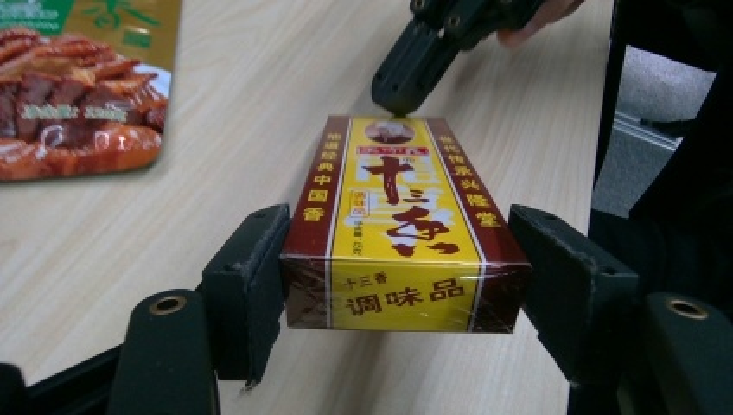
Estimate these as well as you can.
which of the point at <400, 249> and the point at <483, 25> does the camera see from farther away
the point at <483, 25>
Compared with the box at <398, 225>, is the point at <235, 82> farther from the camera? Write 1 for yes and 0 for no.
1
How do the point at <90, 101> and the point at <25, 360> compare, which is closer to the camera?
the point at <25, 360>
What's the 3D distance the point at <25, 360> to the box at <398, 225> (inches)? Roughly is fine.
6 in
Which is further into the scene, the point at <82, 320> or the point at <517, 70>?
the point at <517, 70>
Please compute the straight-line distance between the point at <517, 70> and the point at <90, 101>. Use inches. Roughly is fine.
10 in
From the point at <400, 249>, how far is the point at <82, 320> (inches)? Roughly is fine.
6 in
